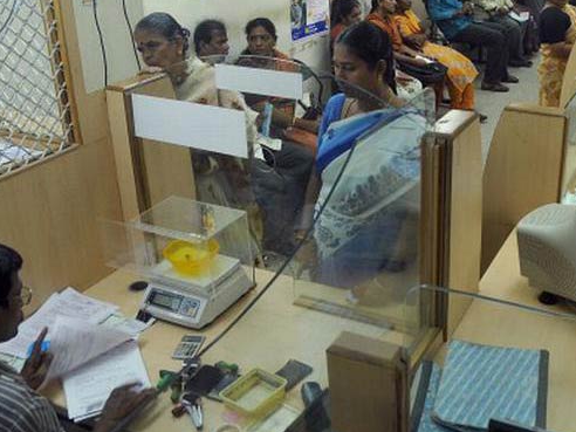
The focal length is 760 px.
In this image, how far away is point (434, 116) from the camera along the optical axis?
2104mm

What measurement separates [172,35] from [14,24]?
2.68ft

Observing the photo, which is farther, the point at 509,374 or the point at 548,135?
the point at 548,135

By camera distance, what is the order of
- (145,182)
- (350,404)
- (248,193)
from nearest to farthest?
(350,404)
(145,182)
(248,193)

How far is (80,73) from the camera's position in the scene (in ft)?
7.58

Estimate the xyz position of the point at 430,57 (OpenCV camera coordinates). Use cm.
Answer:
(105, -117, 563)

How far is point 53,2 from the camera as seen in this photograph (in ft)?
7.22

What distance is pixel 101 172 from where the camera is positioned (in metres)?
2.45

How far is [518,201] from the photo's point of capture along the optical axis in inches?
92.5

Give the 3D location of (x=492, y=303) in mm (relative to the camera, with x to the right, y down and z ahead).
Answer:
(531, 228, 1978)

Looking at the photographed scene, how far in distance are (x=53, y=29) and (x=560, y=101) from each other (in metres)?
2.58

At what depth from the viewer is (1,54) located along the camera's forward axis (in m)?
2.29

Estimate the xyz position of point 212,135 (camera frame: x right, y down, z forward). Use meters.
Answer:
(-0.22, -0.24, 2.24)

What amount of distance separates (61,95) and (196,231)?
58 cm

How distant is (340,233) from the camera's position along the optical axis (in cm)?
198

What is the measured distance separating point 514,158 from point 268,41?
8.16ft

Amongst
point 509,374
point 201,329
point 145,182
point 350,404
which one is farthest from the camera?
point 145,182

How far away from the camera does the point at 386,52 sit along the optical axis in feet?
8.71

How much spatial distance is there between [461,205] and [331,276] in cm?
42

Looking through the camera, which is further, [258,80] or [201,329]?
[258,80]

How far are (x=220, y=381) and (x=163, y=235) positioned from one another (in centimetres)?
56

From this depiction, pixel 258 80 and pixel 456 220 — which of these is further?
pixel 258 80

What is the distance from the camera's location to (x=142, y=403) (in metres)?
1.69
